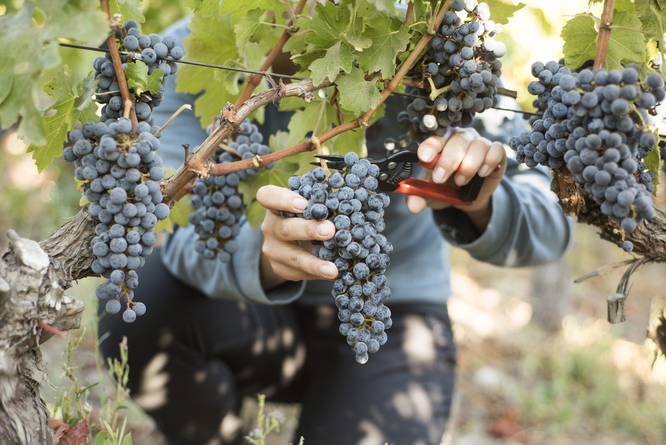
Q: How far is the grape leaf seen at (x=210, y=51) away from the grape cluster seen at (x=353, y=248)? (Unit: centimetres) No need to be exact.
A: 29
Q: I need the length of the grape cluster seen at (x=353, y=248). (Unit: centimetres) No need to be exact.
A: 17
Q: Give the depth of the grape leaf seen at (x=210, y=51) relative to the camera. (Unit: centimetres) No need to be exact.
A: 76
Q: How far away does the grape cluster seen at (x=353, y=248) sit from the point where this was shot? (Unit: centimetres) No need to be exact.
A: 59
